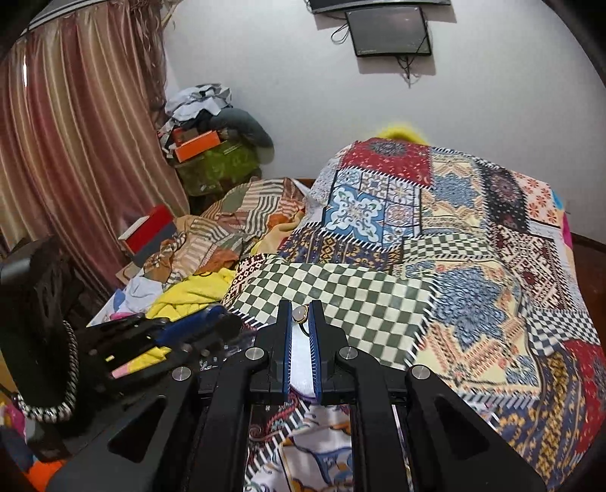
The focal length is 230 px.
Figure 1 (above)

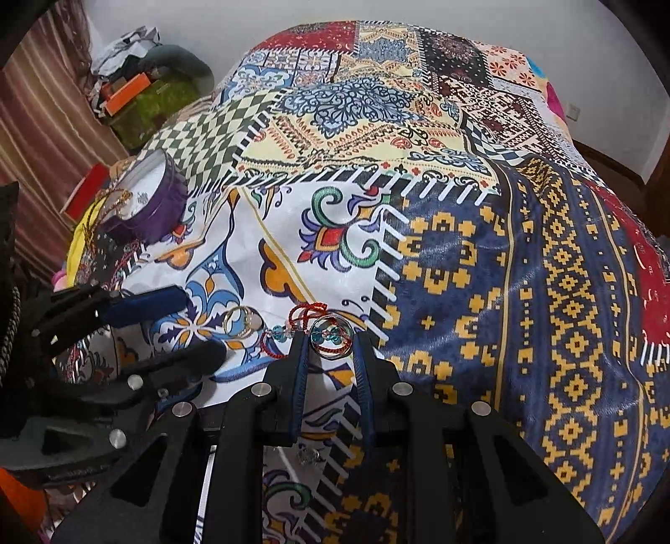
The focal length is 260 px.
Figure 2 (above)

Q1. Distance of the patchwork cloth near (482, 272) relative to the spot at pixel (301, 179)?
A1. ~0.109 m

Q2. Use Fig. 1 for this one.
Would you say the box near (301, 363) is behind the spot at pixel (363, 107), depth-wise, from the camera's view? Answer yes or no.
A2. No

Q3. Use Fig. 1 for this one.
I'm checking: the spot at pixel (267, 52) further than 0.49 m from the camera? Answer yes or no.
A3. Yes

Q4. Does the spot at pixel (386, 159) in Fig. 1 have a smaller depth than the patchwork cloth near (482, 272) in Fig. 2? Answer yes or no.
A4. No

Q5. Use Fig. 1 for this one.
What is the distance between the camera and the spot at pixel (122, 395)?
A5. ~0.077 m

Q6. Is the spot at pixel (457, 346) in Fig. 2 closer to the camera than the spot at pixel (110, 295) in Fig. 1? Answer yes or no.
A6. Yes

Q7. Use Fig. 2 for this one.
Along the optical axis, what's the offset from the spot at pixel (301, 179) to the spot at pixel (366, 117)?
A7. ~0.040 m

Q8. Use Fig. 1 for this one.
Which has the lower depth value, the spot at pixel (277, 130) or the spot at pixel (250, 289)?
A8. The spot at pixel (250, 289)

